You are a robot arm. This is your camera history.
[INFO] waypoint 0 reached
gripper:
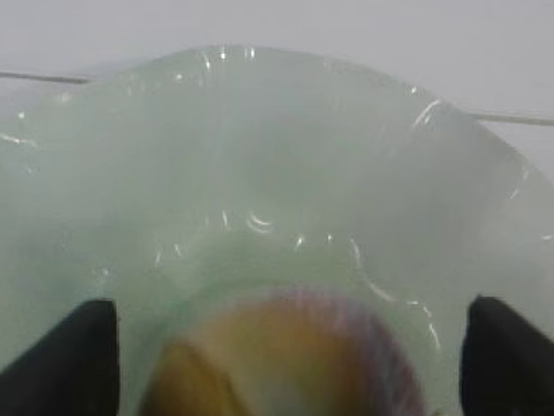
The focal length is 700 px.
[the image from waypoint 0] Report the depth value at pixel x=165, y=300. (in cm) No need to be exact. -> 24 cm from the camera.
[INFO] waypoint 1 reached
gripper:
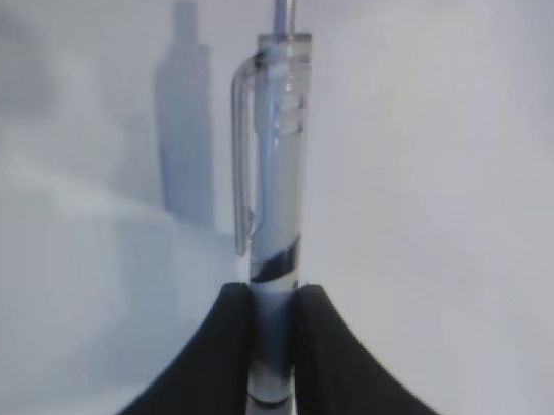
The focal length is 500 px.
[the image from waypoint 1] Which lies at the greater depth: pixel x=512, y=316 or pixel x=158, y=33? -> Pixel x=512, y=316, it's more distant.
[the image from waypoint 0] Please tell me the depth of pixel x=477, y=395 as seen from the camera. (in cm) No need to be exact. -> About 11 cm.
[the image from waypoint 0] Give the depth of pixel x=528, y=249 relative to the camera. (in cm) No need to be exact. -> The depth is 24 cm.
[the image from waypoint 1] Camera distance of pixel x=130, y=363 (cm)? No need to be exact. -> I'd say 17 cm.
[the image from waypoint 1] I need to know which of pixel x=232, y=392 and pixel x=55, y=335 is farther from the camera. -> Pixel x=55, y=335 is deeper.
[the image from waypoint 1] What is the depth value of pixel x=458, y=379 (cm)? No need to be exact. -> About 19 cm from the camera.
